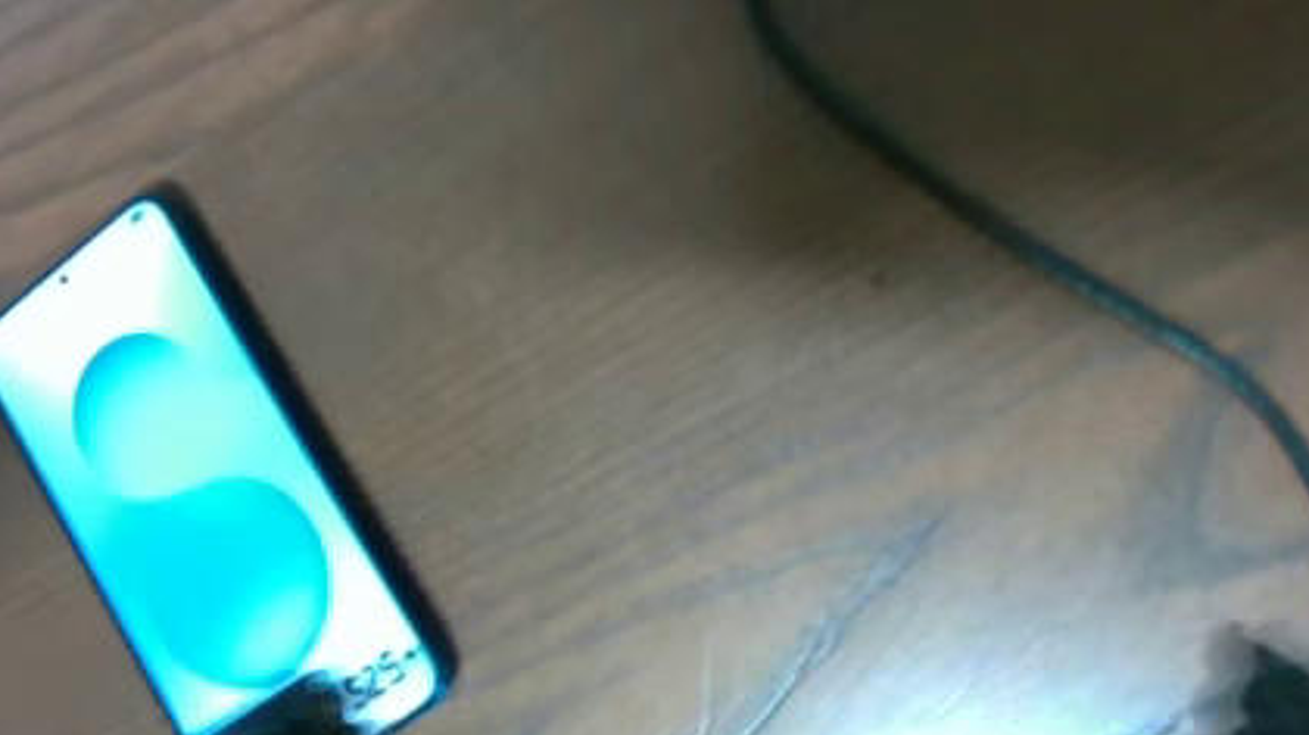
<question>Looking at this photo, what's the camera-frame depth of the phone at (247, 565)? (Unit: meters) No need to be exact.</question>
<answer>0.26 meters</answer>
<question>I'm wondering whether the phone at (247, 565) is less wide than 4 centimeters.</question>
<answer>no</answer>
